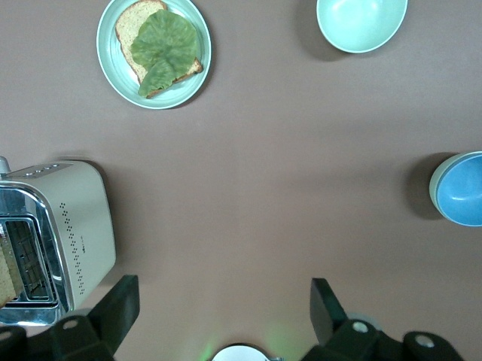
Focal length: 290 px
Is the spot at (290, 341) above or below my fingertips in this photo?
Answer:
Below
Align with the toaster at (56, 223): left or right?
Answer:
Left
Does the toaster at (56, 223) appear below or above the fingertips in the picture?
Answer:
Above
